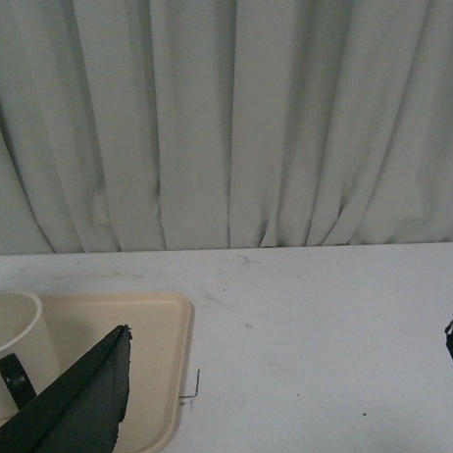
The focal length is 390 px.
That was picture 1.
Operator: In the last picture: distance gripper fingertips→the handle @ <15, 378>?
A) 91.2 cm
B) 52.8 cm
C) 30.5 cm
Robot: C) 30.5 cm
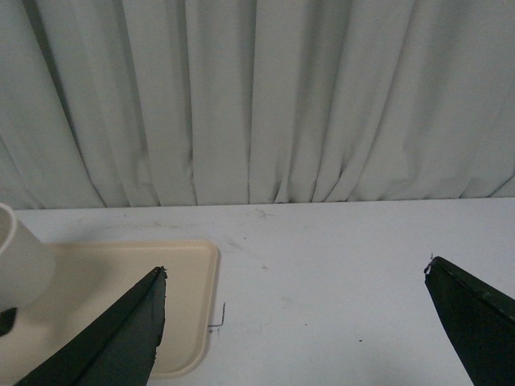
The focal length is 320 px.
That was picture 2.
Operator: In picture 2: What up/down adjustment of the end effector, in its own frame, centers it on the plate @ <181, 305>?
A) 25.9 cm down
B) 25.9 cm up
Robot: A) 25.9 cm down
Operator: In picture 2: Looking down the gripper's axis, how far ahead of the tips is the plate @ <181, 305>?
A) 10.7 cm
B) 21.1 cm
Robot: B) 21.1 cm
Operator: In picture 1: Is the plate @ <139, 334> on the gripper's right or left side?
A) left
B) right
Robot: A) left
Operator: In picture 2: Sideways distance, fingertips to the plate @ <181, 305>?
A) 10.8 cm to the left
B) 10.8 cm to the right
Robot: A) 10.8 cm to the left
